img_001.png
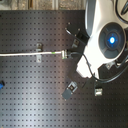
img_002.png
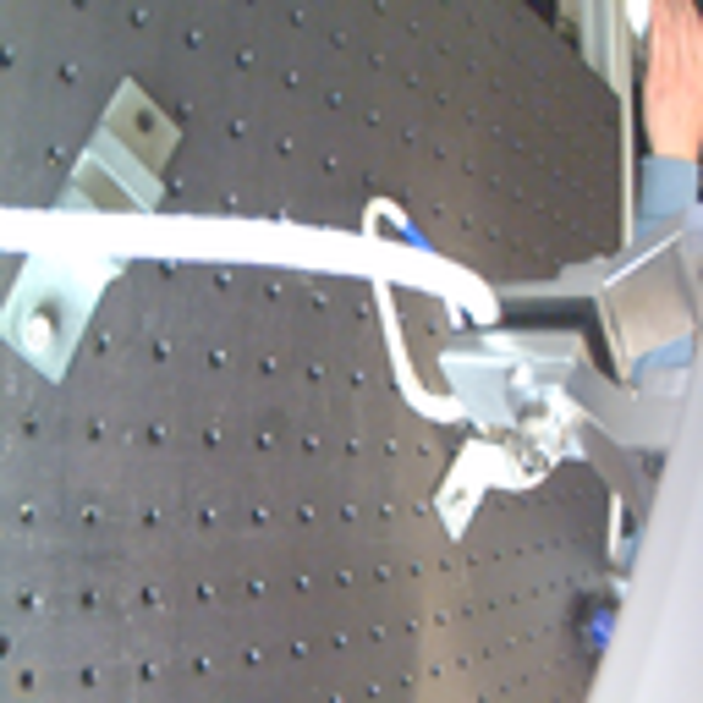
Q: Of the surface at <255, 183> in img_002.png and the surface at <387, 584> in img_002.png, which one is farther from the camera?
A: That's the surface at <387, 584> in img_002.png.
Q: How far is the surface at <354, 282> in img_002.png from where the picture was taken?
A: Close to 279mm.
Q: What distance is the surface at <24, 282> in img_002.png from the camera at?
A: I'd say 185mm.
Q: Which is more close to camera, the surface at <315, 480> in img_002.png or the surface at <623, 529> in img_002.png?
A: The surface at <315, 480> in img_002.png is in front.
